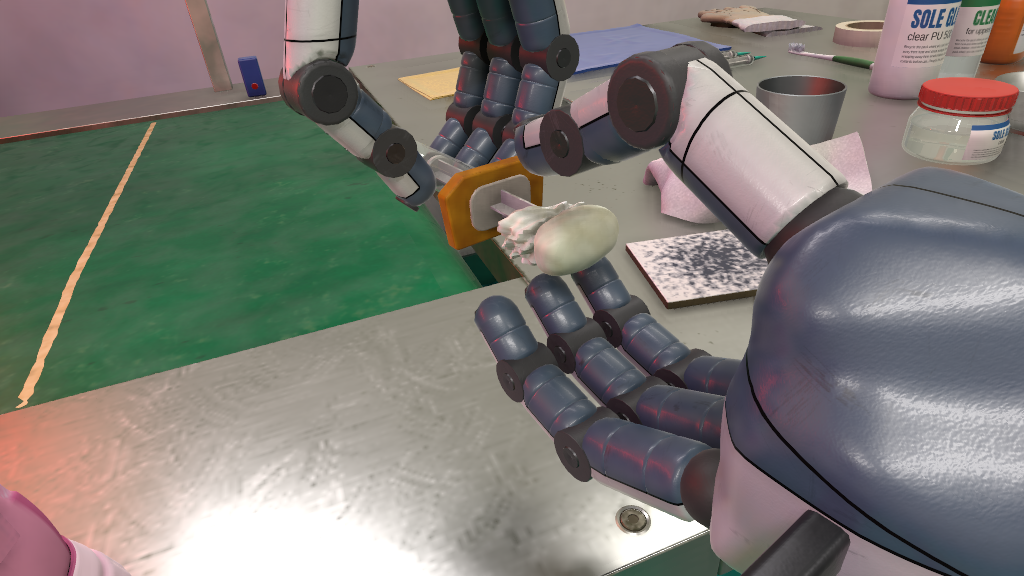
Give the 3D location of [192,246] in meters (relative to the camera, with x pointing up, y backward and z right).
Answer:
(0.038, -0.534, -0.289)

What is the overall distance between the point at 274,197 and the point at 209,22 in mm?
561

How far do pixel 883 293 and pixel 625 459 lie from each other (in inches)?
3.36

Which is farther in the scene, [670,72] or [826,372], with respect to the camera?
[670,72]

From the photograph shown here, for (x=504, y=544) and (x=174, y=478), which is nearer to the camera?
(x=504, y=544)

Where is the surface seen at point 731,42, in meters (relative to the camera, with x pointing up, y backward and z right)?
(0.457, -1.098, 0.408)

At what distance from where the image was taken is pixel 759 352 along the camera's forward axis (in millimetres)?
111

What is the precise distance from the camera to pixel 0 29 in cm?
122.1

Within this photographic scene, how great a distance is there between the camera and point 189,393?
0.347 m

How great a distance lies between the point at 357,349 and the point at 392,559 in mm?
154

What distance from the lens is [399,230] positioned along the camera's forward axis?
1.748 ft

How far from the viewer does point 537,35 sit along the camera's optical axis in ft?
0.731

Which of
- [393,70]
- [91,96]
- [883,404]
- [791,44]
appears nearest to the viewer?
[883,404]

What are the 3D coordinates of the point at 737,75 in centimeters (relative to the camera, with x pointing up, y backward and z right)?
(32.0, -88.9, 34.0)

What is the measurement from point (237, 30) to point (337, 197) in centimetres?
102.7

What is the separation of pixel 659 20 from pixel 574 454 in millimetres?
1835

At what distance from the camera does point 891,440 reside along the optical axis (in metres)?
0.092

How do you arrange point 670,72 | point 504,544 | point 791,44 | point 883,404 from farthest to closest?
point 791,44, point 504,544, point 670,72, point 883,404

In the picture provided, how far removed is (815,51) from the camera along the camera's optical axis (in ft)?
3.246

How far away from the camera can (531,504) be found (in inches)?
10.46

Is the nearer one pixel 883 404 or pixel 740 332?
pixel 883 404

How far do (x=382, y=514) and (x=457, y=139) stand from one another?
174 mm

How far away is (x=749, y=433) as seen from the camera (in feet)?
0.357
